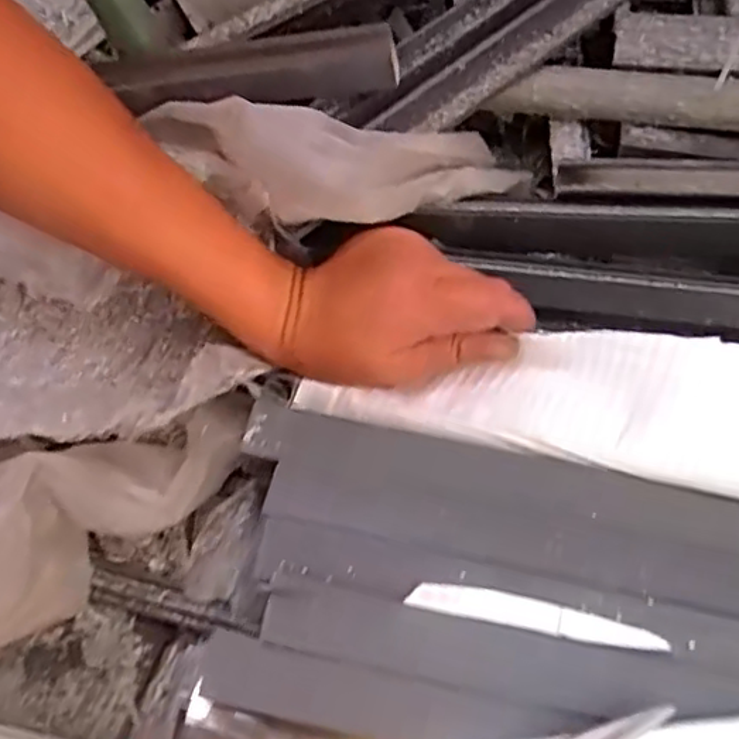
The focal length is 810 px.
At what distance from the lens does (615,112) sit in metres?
0.444

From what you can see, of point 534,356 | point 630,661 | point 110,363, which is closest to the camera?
point 630,661

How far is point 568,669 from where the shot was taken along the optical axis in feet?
1.038

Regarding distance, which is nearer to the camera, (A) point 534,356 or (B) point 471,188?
(A) point 534,356

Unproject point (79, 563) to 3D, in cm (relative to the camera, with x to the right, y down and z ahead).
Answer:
(-14.3, 9.5, 41.2)

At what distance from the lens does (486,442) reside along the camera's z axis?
0.369m

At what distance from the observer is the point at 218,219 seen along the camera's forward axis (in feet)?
1.244

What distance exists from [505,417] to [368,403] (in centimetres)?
6.8

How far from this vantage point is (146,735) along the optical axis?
15.76 inches

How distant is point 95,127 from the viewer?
34.0 cm

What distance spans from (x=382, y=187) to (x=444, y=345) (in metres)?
0.088

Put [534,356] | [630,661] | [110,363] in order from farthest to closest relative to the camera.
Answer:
1. [110,363]
2. [534,356]
3. [630,661]

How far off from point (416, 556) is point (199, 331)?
0.600 ft

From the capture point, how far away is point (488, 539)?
336 mm

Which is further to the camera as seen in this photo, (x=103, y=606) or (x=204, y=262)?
(x=103, y=606)

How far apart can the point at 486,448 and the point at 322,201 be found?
0.471 ft

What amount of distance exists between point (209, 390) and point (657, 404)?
0.210m

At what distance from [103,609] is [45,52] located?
262mm

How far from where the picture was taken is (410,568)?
0.330m

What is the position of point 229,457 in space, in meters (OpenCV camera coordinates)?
(-0.073, 0.045, 0.428)

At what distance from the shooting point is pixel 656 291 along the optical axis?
0.411 meters

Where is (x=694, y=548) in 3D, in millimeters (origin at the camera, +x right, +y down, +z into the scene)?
(134, 74, 332)

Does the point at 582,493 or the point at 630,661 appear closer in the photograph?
the point at 630,661
